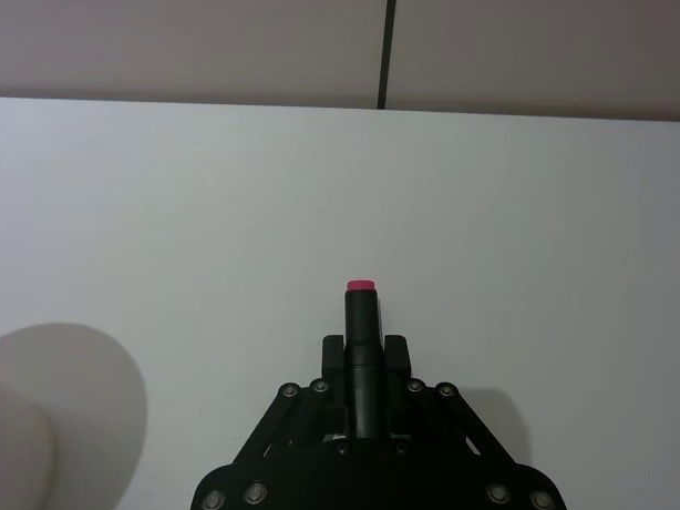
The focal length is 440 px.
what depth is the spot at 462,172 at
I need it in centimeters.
22.4

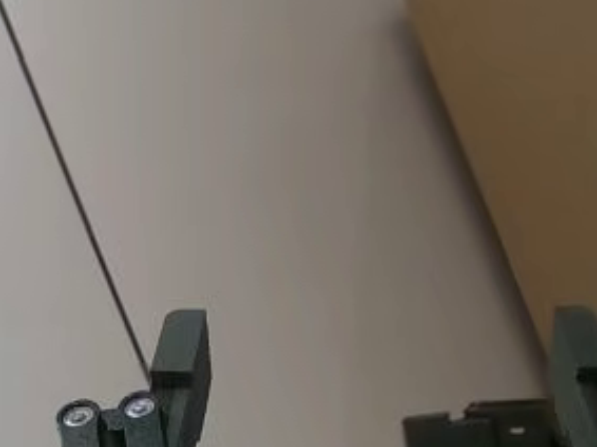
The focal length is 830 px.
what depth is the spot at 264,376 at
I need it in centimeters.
57.6

